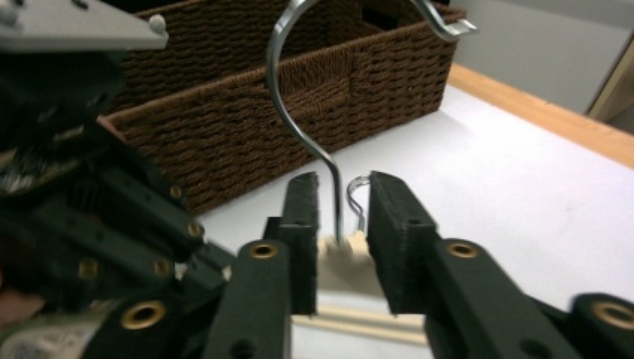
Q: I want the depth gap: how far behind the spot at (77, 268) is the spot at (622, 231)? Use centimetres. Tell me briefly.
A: It's 16.7 cm farther away.
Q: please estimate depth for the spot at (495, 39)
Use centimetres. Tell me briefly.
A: Approximately 133.5 cm.
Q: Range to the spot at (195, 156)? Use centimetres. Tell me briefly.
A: The spot at (195, 156) sits about 27.0 cm away.
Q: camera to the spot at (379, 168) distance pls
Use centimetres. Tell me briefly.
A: 34.5 cm, roughly.
